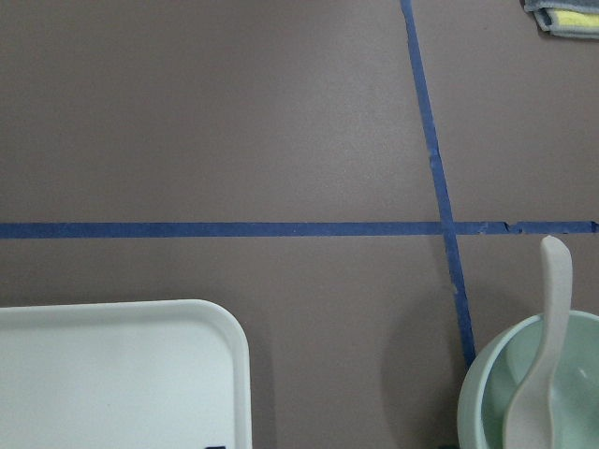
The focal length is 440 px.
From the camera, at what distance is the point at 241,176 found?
297 mm

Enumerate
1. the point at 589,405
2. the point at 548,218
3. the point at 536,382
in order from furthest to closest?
1. the point at 548,218
2. the point at 589,405
3. the point at 536,382

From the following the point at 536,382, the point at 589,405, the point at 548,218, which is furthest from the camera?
the point at 548,218

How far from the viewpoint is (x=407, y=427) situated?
26.8 cm

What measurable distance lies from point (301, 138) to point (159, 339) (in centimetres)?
16.5

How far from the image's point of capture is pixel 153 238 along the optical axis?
27.4 centimetres

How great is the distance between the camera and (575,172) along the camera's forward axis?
1.159ft

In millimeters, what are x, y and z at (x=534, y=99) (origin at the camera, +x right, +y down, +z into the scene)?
(199, -108, 369)

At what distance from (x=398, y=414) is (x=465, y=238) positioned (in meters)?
0.13

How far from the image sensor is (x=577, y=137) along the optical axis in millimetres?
365

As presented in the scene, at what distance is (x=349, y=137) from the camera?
1.059 ft

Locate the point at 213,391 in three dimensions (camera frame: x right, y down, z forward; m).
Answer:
(-0.050, 0.096, 0.253)

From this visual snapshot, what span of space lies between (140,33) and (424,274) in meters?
0.27

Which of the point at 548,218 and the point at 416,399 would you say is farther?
the point at 548,218

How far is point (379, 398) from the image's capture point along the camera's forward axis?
0.27m

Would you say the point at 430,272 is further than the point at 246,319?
Yes

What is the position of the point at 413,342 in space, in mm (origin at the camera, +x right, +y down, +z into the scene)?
(74, 76, 286)

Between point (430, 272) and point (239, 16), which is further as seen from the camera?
point (239, 16)

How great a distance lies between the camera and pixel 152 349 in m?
0.25

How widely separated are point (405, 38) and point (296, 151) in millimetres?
146

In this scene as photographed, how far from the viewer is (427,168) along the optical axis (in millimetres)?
328

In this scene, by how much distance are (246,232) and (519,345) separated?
179 millimetres

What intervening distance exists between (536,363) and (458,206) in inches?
4.73
